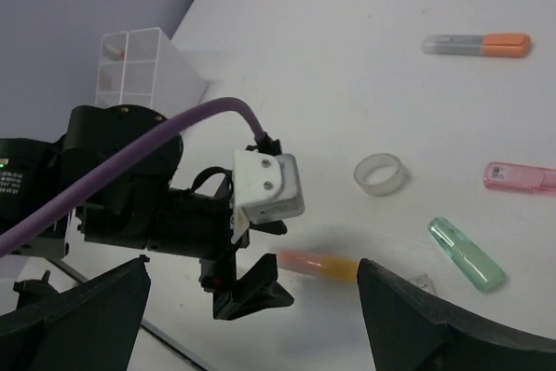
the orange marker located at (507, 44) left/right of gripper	Right.
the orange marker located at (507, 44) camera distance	40.5 cm.
